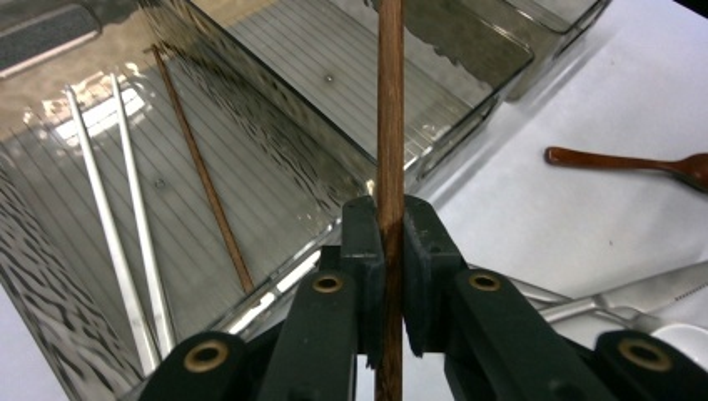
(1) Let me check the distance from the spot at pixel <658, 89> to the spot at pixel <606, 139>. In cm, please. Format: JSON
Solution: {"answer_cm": 10.2}
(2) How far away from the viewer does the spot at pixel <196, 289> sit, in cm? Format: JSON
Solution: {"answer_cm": 23.2}
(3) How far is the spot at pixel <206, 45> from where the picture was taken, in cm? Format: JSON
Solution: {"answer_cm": 25.4}
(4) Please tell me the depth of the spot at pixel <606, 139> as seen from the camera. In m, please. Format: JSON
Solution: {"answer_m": 0.324}
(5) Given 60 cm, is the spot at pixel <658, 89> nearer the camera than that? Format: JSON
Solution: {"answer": true}
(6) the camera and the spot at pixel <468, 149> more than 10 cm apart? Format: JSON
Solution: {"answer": true}
